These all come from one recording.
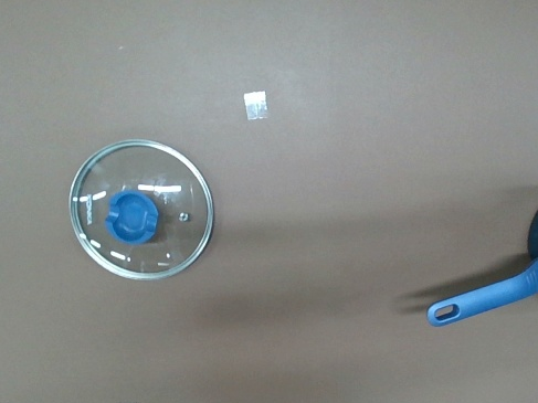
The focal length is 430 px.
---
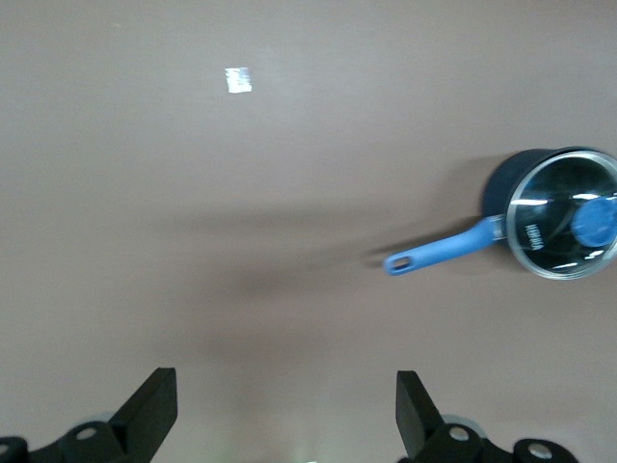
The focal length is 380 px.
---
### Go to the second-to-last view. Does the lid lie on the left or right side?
left

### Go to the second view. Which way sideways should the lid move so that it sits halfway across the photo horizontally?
left

